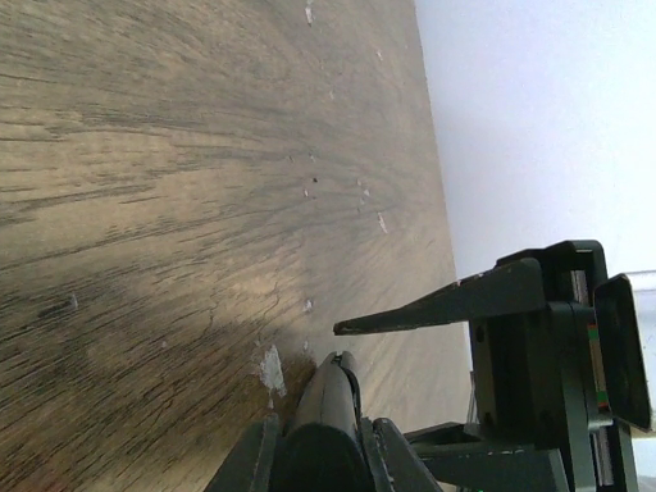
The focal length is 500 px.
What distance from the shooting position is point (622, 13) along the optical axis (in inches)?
27.18

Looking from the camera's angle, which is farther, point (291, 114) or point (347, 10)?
point (347, 10)

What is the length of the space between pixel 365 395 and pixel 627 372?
147 mm

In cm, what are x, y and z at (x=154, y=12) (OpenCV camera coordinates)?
(-4.8, -6.5, 14.0)

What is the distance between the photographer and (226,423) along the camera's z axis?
0.14 meters

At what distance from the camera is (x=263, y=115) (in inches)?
7.80

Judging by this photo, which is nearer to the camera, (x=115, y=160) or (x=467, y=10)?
(x=115, y=160)

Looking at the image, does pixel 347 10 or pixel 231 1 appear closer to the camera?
pixel 231 1

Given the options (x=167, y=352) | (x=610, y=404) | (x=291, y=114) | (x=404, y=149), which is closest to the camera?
(x=167, y=352)

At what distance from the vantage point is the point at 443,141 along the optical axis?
2.531 ft

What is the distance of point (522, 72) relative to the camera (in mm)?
733

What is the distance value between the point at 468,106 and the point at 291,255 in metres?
0.63

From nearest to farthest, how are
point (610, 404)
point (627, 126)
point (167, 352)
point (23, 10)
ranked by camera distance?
point (23, 10) → point (167, 352) → point (610, 404) → point (627, 126)

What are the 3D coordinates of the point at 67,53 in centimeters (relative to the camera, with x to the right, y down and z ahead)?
(-5.6, -4.2, 10.8)

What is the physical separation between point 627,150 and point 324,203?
62.8 centimetres

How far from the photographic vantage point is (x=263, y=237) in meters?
0.18

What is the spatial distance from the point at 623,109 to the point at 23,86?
78.0cm

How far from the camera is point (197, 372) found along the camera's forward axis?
134 millimetres

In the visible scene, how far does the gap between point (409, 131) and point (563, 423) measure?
39.2cm

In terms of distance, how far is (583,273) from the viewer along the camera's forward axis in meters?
0.20

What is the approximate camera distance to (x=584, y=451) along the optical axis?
0.18 metres

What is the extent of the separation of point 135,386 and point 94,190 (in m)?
0.04

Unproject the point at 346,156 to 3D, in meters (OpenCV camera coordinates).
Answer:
(0.011, -0.052, 0.298)
